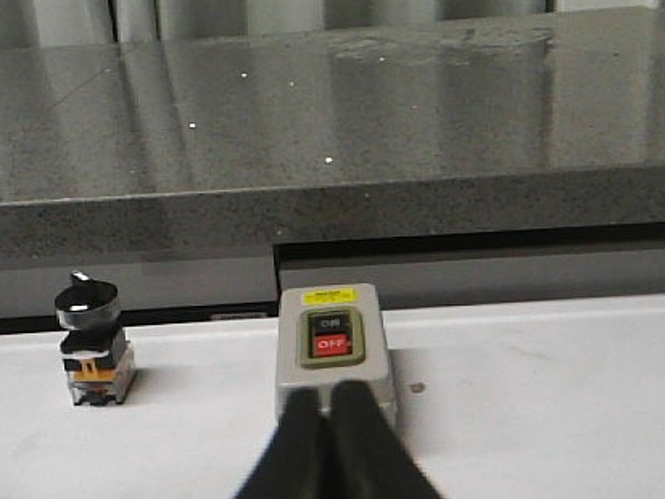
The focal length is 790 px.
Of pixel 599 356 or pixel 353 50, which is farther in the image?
pixel 353 50

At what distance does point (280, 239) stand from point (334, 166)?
2.50 inches

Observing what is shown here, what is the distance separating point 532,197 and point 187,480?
10.43 inches

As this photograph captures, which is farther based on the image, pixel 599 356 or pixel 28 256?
pixel 28 256

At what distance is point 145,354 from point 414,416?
0.181 metres

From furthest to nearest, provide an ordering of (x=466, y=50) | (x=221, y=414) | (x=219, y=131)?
(x=466, y=50), (x=219, y=131), (x=221, y=414)

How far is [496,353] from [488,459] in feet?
0.321

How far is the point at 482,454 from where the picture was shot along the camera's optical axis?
0.399 m

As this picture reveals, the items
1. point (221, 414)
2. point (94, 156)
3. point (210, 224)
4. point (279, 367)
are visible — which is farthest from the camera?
point (94, 156)

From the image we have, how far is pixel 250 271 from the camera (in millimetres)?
534

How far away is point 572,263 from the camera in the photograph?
0.529 m

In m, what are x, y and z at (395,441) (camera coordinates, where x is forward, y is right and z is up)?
(0.095, 0.007, -0.023)

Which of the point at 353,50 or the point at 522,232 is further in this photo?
the point at 353,50

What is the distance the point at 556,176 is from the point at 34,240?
13.04 inches

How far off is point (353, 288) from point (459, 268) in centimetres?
10.2

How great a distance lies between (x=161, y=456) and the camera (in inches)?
16.29

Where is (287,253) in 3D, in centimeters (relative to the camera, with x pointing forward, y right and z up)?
(53.2, -3.0, -0.3)

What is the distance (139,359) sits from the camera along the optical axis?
1.647 ft

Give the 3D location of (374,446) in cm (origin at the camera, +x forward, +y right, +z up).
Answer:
(9.3, 0.5, -2.3)

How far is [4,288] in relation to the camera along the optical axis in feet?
1.757

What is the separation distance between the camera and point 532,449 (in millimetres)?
400

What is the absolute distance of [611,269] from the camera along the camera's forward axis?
0.531 meters

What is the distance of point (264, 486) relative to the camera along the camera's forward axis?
0.085 meters
